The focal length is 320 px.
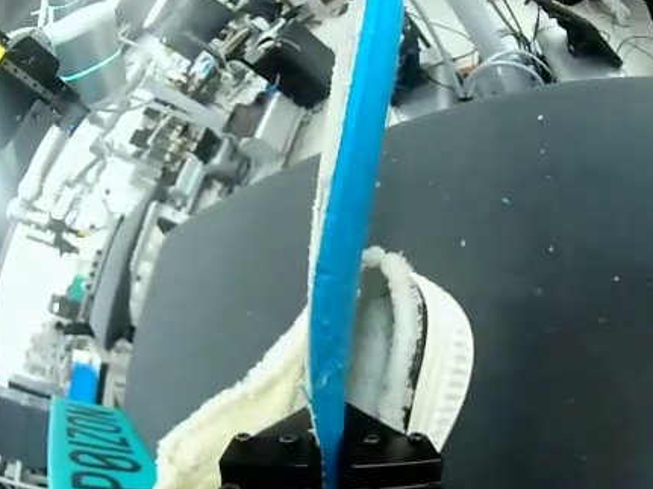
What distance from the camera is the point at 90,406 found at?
16.44 inches

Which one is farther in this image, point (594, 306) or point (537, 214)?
point (537, 214)

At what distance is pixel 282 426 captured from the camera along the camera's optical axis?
0.283ft

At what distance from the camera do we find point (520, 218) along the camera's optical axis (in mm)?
147

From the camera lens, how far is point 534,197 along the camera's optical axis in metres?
0.14

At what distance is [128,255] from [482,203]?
1.25m

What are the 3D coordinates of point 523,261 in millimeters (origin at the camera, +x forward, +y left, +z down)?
(137, -97, 5)

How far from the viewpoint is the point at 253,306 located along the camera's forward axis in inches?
10.89

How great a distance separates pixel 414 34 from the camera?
903 mm

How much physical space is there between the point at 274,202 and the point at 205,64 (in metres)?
2.24

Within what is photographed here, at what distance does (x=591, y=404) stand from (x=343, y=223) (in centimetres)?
12.7

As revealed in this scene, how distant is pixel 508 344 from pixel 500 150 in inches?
4.59

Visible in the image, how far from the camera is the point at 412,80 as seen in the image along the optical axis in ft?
3.11

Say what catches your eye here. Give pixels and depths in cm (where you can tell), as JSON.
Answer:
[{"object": "insole", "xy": [350, 224], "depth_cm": 6.8}, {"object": "sneaker", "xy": [418, 353]}]

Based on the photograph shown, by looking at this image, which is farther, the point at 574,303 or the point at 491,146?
the point at 491,146

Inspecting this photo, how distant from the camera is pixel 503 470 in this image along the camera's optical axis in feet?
0.32

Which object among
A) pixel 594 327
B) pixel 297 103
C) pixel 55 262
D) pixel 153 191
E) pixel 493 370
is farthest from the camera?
pixel 55 262

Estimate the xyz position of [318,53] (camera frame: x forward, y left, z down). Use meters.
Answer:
(1.936, 0.053, -1.332)
